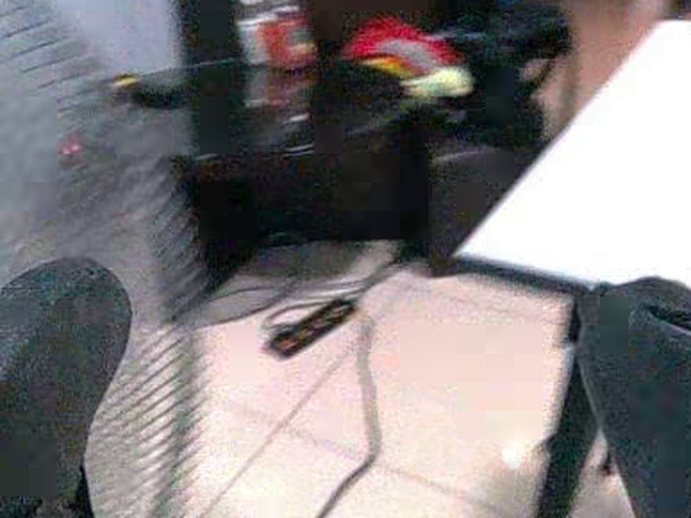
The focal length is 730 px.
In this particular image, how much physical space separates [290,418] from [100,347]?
1058 millimetres

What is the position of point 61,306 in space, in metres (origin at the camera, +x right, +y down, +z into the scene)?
(-0.031, 0.005, 0.077)

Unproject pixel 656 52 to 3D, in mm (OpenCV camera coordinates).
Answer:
(324, -216, 777)

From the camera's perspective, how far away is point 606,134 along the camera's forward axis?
0.570 meters

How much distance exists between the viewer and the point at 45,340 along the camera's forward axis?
0.073m

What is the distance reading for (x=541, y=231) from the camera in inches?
17.41

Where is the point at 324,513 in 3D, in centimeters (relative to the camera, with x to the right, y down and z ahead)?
(-3.0, 34.1, 98.2)

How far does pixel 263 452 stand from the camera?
3.478 feet

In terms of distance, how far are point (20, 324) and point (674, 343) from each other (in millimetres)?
68

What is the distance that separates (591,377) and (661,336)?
1.8 centimetres

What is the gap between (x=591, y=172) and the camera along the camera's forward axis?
51.2 cm

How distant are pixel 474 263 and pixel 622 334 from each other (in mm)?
328

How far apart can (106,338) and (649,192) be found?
45.4cm

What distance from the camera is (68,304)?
79 millimetres

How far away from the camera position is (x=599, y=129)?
0.582 m

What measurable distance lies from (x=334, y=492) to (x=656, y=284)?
968 mm

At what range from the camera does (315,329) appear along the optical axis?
1.310 meters

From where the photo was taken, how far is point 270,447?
3.511 ft
